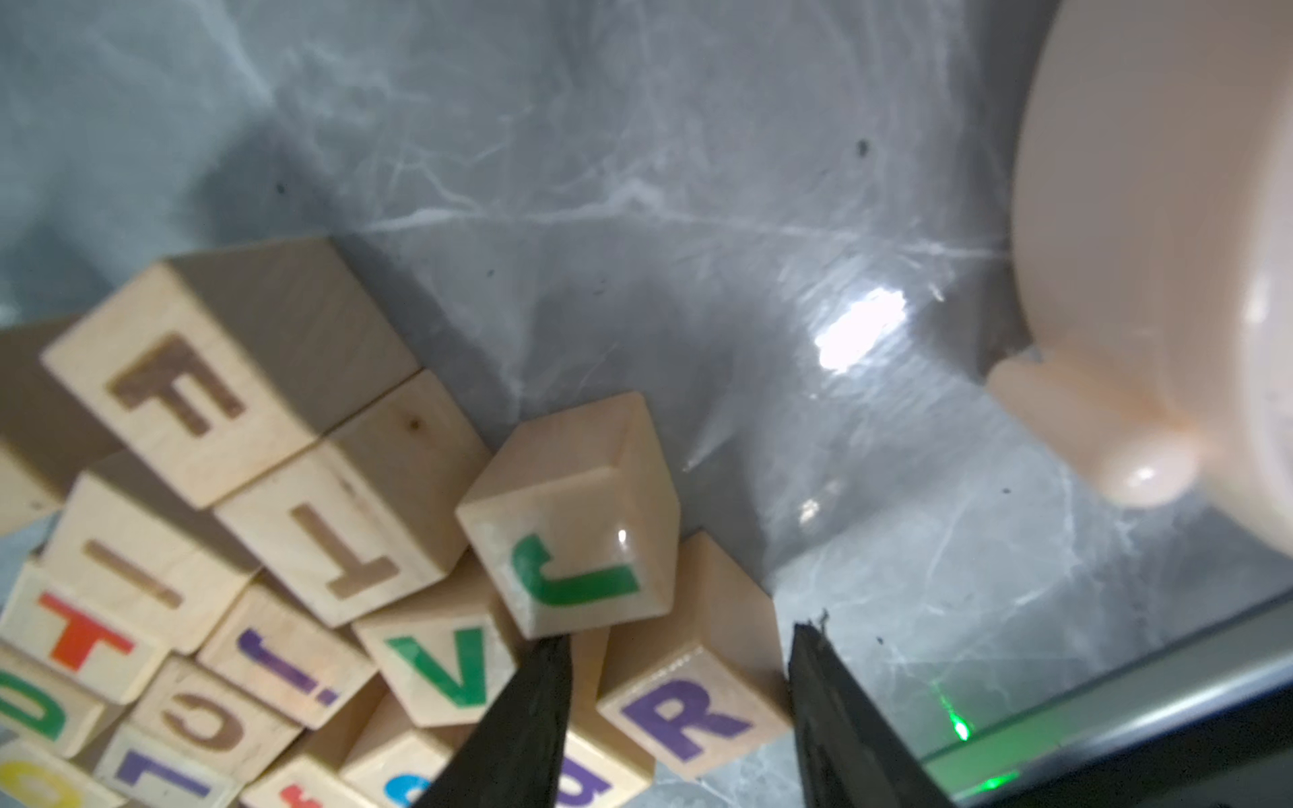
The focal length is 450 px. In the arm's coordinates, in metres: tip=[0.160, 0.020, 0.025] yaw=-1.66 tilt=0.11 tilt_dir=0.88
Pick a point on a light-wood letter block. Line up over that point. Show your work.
Light-wood letter block: pixel (244, 346)
Spot straight below the gripper: (663, 654)
Gap right in the picture ≈ -0.061 m
Gap up in the picture ≈ 0.064 m
Picture right, in the arm's axes = (cos(yaw), sin(yaw)) = (cos(-1.66), sin(-1.66)) = (-0.089, -0.996)
Picture up, in the arm's axes = (-sin(yaw), cos(yaw)) = (0.996, -0.089)
Move = gap right · picture right + gap up · picture up = -0.061 · (-0.089, -0.996) + 0.064 · (0.996, -0.089) = (0.069, 0.055) m
Target = tip + move = (0.160, 0.020) + (0.069, 0.055) = (0.229, 0.075) m
Distance to move = √(0.069² + 0.055²) = 0.088 m
Lined up already (within 0.02 m)? 0.088 ≥ 0.02, so no
